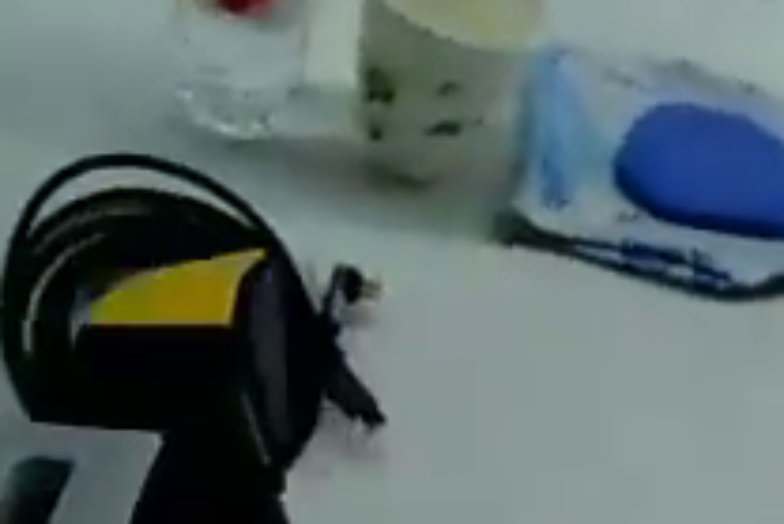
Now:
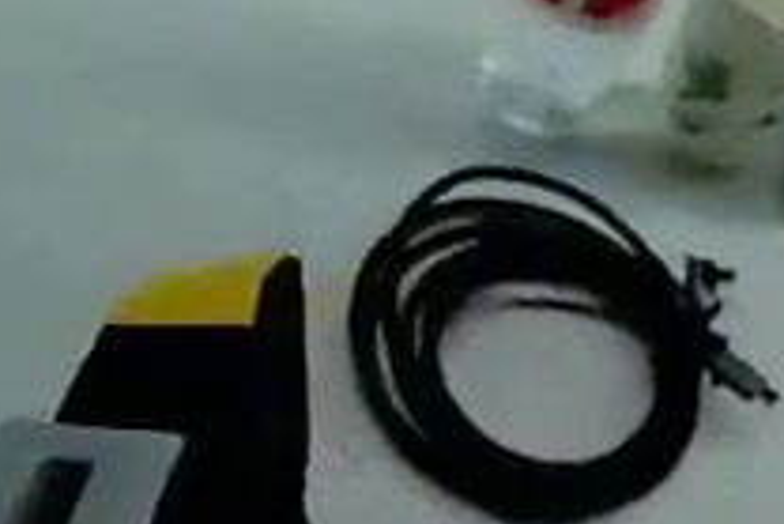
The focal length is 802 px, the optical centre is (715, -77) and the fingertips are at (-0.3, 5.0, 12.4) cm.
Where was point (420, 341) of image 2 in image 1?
[33, 341]
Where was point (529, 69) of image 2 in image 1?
[199, 67]
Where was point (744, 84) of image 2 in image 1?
[406, 86]
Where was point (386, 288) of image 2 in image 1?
[24, 287]
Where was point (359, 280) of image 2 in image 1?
[6, 278]
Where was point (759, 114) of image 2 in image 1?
[433, 121]
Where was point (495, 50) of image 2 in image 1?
[177, 49]
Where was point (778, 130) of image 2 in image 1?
[476, 139]
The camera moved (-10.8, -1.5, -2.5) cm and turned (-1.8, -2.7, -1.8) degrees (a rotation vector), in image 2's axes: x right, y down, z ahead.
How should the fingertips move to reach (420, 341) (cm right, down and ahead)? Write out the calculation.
Same point in image 1: (33, 341)
Lens distortion: too large to triangulate
Depth by eye ≈ 19.0 cm
Right of the camera ≈ -8.2 cm
Down from the camera ≈ 11.6 cm
From the fingertips = (right, down, depth) − fingertips = (-8.2, 11.6, 19.0) − (-0.3, 5.0, 12.4) = (-7.9, 6.6, 6.6) cm
Between the fingers? no
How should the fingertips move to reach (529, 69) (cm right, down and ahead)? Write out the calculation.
Same point in image 1: (199, 67)
Lens distortion: too large to triangulate
Depth by eye ≈ 27.7 cm
Right of the camera ≈ -6.6 cm
Down from the camera ≈ 5.2 cm
From the fingertips = (right, down, depth) − fingertips = (-6.6, 5.2, 27.7) − (-0.3, 5.0, 12.4) = (-6.3, 0.2, 15.3) cm
Between the fingers? no
